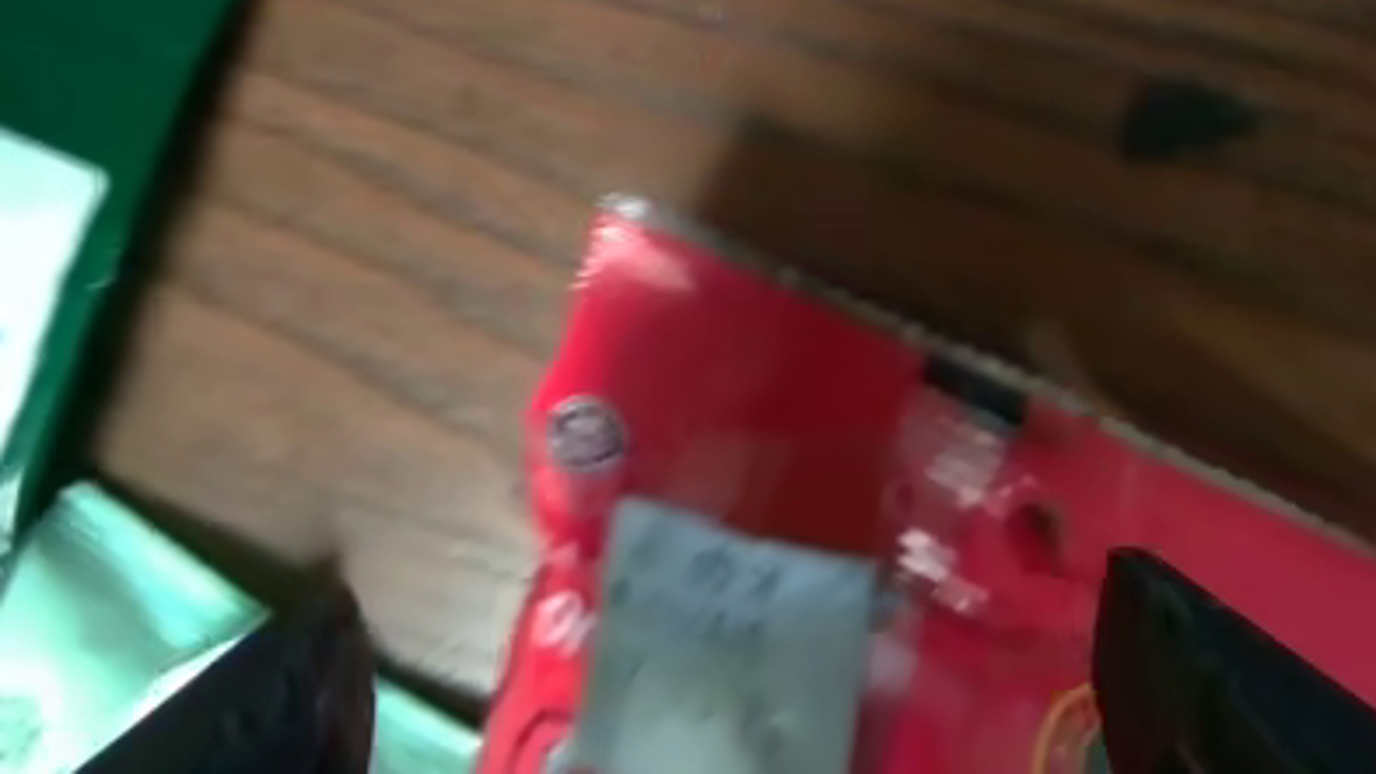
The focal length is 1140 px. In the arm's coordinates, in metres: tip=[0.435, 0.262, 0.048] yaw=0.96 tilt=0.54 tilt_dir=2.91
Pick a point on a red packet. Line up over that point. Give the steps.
Red packet: pixel (786, 432)
Where the gripper would land: (743, 614)
Error right in the picture ≈ 0.002 m
Error up in the picture ≈ 0.018 m
Picture right, in the arm's axes = (cos(yaw), sin(yaw)) = (cos(0.96), sin(0.96)) = (0.574, 0.819)
Picture up, in the arm's axes = (-sin(yaw), cos(yaw)) = (-0.819, 0.574)
Move = error right × picture right + error up × picture up = 0.002 × (0.574, 0.819) + 0.018 × (-0.819, 0.574) = (-0.014, 0.012) m
Target = tip + move = (0.435, 0.262) + (-0.014, 0.012) = (0.421, 0.274) m
Distance to move = √((-0.014)² + 0.012²) = 0.018 m
Lined up already (within 0.02 m)? 0.018 < 0.02, so yes
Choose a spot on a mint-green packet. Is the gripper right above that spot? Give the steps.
Mint-green packet: pixel (120, 639)
Where the gripper would land: (743, 614)
Error right in the picture ≈ -0.092 m
Error up in the picture ≈ -0.014 m
Picture right, in the arm's axes = (cos(yaw), sin(yaw)) = (cos(0.96), sin(0.96)) = (0.574, 0.819)
Picture up, in the arm's axes = (-sin(yaw), cos(yaw)) = (-0.819, 0.574)
Move = error right × picture right + error up × picture up = -0.092 × (0.574, 0.819) + (-0.014) × (-0.819, 0.574) = (-0.041, -0.083) m
Target = tip + move = (0.435, 0.262) + (-0.041, -0.083) = (0.394, 0.179) m
Distance to move = √((-0.041)² + (-0.083)²) = 0.093 m
Lined up (within 0.02 m)? 0.093 ≥ 0.02, so no
